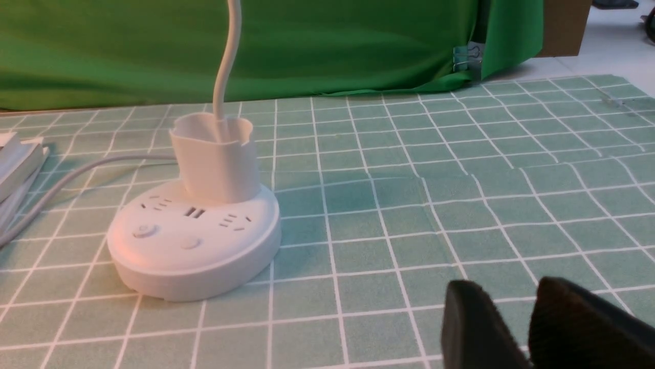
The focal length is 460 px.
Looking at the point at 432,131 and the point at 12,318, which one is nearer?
the point at 12,318

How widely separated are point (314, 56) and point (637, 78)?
428 mm

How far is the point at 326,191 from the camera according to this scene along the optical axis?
17.30 inches

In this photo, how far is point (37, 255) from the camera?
0.39 meters

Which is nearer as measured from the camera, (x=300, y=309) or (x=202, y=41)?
(x=300, y=309)

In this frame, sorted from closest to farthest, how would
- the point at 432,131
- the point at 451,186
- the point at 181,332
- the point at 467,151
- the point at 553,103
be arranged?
the point at 181,332 < the point at 451,186 < the point at 467,151 < the point at 432,131 < the point at 553,103

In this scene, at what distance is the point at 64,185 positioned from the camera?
47.0 cm

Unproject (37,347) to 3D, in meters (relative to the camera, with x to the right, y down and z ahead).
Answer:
(-0.198, 0.102, 0.308)

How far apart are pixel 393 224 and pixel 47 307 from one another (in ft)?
0.88

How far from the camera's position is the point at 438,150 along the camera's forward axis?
489mm

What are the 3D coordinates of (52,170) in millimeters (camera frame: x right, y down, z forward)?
(-303, -24, 497)

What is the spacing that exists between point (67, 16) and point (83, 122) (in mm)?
131

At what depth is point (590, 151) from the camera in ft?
1.55

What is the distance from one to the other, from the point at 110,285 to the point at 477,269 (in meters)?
0.28

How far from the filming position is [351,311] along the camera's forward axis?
0.32 meters

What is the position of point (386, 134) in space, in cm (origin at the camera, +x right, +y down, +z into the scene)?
(5.6, -6.6, 52.6)

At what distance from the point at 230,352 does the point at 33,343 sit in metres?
0.14

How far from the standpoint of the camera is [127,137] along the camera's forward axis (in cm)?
55.3

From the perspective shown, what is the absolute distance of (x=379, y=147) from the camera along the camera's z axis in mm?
504

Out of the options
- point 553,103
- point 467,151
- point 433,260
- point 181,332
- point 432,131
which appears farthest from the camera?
point 553,103

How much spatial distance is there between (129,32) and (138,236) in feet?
1.17

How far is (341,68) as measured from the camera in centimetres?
61.7

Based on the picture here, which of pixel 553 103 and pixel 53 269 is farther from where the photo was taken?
pixel 553 103
